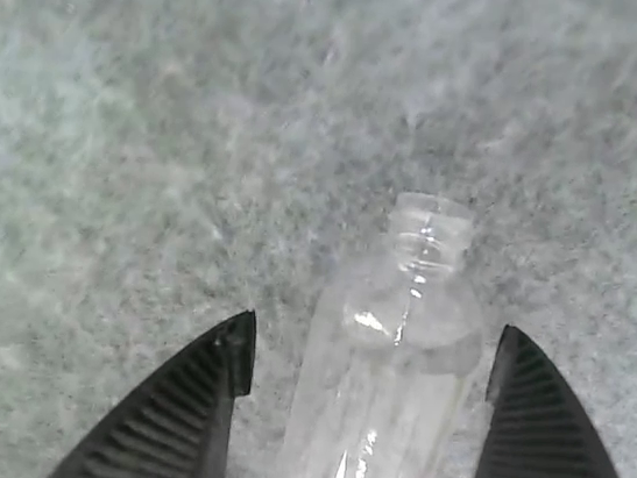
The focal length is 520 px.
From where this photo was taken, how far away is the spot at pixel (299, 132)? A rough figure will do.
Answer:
14 cm
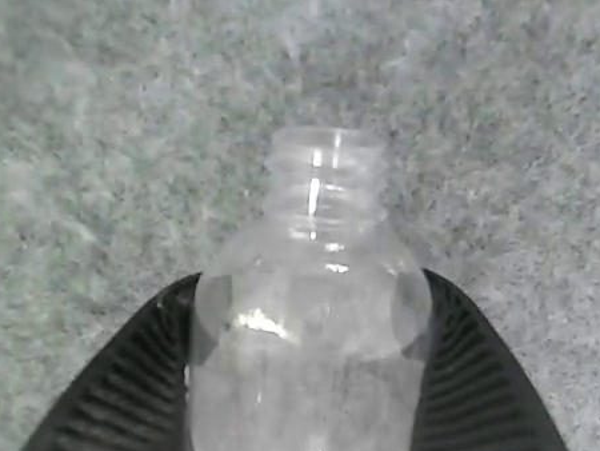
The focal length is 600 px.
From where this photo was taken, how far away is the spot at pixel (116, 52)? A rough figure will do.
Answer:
12 cm
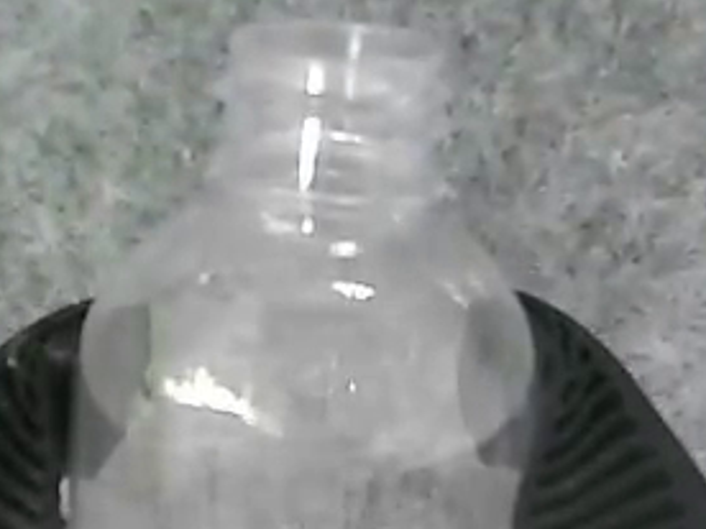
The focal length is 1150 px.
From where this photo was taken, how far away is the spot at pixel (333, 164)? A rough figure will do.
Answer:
13 cm
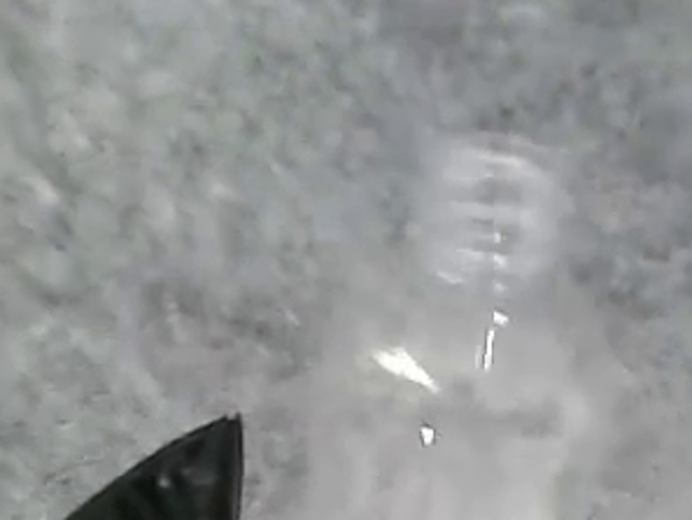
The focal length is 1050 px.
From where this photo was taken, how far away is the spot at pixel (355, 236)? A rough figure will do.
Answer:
16 cm
